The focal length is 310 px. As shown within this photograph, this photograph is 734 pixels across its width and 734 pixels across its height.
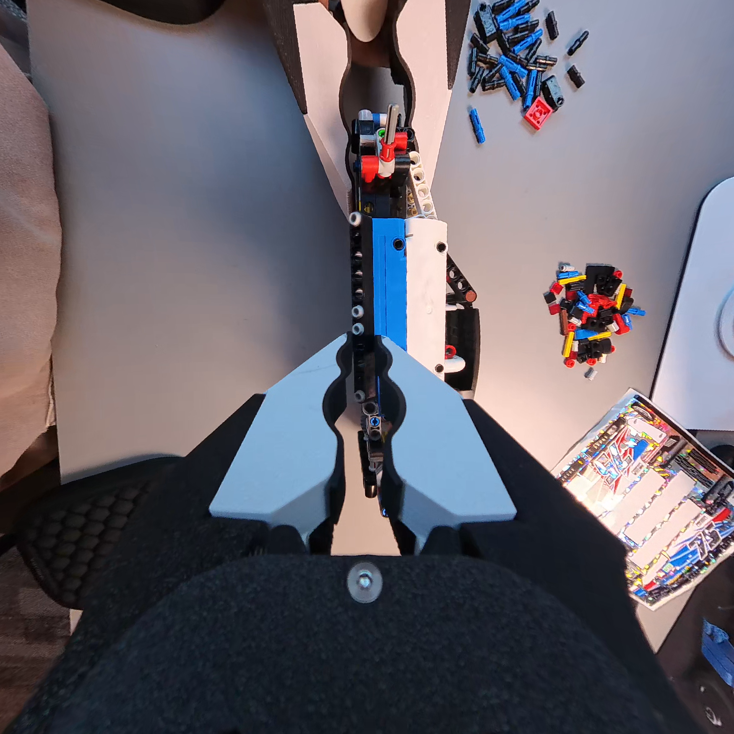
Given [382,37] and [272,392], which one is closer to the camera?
[272,392]

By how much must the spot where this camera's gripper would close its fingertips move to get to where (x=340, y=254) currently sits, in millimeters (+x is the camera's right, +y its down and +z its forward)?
(-22, -81, 107)

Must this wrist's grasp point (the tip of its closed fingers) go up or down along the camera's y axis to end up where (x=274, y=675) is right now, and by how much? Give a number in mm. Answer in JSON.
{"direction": "down", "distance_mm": 55}

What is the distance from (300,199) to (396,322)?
16.3 cm

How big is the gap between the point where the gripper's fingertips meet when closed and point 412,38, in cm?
15.1

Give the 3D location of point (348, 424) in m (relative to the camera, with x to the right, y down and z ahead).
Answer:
(-0.017, 0.054, 0.291)

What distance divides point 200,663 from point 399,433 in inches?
2.20

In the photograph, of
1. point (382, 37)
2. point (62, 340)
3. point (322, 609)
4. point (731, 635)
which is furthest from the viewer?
point (731, 635)

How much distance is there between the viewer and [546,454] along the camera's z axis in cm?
30.8

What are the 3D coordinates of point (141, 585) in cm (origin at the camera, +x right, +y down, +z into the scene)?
(-3.8, 3.7, 5.2)

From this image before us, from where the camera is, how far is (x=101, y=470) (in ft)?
0.937

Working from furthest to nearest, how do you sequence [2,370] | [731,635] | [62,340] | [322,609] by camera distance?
[731,635], [62,340], [2,370], [322,609]

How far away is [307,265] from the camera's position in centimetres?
26.0

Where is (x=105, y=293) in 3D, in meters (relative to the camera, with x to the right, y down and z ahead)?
(-0.217, -0.061, 0.255)

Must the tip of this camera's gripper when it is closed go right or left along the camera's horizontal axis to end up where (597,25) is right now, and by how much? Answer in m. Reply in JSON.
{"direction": "right", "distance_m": 0.176}

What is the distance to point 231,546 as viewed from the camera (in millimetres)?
58

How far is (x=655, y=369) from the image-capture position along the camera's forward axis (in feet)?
0.972

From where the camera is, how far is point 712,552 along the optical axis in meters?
0.314

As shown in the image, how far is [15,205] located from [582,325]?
1.474ft

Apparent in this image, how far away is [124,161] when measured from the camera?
23.7cm

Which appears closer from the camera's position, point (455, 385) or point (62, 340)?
point (455, 385)

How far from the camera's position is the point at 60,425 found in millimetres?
275

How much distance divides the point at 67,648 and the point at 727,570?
21.46 inches

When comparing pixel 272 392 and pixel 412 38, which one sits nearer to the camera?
pixel 272 392

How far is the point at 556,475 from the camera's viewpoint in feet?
1.018

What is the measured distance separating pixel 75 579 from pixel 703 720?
0.634 metres

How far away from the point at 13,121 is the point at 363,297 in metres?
0.271
